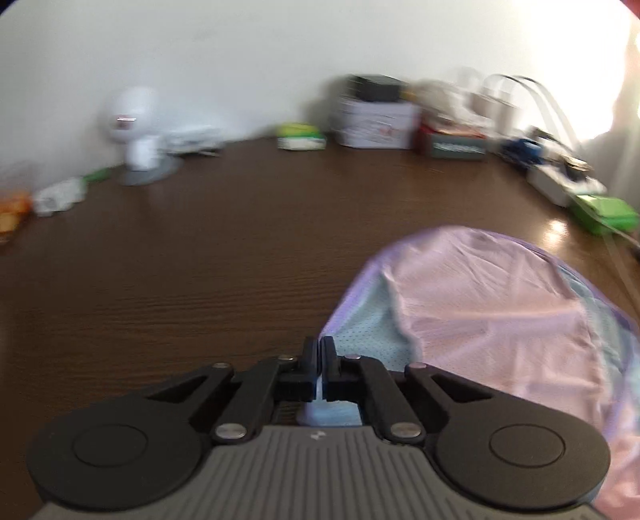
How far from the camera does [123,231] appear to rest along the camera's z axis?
0.922 feet

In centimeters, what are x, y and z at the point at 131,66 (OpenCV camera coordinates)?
(-28.1, -30.1, 29.9)

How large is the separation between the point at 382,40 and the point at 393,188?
23.6 cm

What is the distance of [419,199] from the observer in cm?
30.9

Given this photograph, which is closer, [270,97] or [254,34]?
[254,34]

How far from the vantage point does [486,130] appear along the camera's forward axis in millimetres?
352

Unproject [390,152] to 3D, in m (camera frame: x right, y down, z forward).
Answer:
(0.098, -0.167, 0.398)

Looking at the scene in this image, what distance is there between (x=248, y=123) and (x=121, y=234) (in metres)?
0.25

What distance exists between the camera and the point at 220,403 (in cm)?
7.2

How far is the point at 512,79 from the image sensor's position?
35.7 centimetres

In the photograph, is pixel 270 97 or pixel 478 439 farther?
pixel 270 97

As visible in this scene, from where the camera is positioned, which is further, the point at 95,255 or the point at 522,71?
the point at 522,71

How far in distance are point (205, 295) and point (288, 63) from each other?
13.31 inches

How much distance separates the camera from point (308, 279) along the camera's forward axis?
9.04 inches

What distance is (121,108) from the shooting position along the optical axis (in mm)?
307

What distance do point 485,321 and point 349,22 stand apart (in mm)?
406

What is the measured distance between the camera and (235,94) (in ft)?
1.21

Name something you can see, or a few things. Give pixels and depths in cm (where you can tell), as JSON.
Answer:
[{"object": "green box", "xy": [604, 212]}, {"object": "dark wooden table", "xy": [180, 280], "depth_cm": 22.9}]
